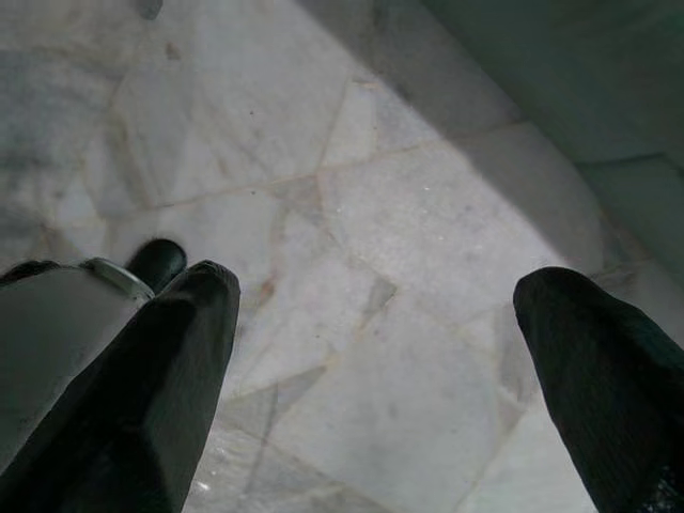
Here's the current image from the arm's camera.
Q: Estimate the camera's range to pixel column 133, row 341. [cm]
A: It's 6.7 centimetres away.
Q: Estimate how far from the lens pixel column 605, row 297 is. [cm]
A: About 8.0 centimetres.
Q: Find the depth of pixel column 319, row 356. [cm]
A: 67.1 centimetres or so.
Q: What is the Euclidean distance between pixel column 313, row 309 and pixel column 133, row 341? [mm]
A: About 601 millimetres.
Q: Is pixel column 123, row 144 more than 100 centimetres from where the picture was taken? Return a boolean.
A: false
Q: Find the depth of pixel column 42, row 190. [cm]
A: Maybe 58.0 centimetres.
